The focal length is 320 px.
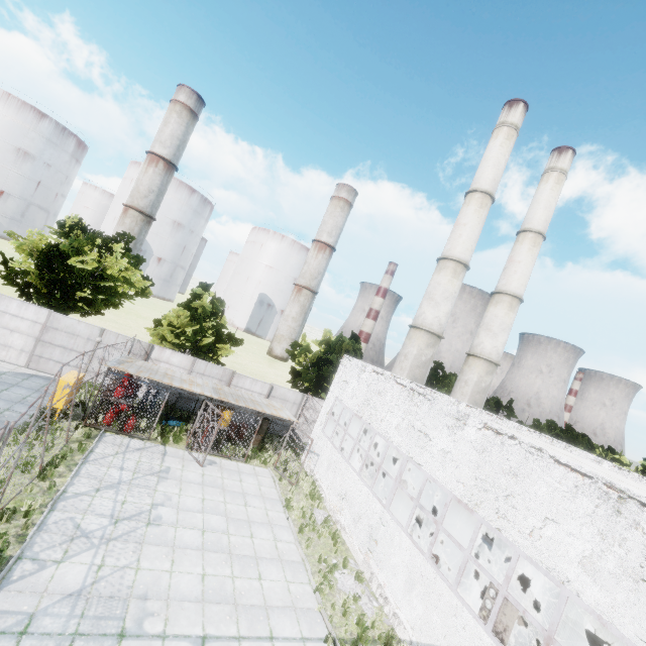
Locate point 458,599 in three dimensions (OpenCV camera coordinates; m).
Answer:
(4.17, 8.49, 9.93)

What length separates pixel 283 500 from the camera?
16.4 m

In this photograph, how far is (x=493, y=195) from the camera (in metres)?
26.5

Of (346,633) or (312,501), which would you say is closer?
(346,633)

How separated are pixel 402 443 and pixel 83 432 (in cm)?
1474

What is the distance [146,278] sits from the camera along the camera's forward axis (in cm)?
2672

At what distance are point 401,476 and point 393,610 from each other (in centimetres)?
445

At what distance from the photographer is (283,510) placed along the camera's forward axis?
1575 centimetres

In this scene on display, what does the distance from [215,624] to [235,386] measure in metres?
15.5

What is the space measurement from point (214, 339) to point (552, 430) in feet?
148

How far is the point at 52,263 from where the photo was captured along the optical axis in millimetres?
20953

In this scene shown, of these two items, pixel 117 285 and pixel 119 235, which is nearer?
pixel 117 285

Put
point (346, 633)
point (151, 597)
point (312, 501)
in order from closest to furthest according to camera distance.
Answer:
point (151, 597), point (346, 633), point (312, 501)

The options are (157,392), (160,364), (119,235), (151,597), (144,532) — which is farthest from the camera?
(119,235)

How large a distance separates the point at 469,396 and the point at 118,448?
2593 cm

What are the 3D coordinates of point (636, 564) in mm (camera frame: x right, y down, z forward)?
(6777, 5227, 6984)

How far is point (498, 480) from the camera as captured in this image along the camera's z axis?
1020 cm

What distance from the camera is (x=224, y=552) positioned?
1167 cm

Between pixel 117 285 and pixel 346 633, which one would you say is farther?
pixel 117 285

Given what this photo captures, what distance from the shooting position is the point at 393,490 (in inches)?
549

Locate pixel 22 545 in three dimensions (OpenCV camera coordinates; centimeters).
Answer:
(-822, 609, 884)

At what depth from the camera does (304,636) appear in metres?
9.74

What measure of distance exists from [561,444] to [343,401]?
1020 inches
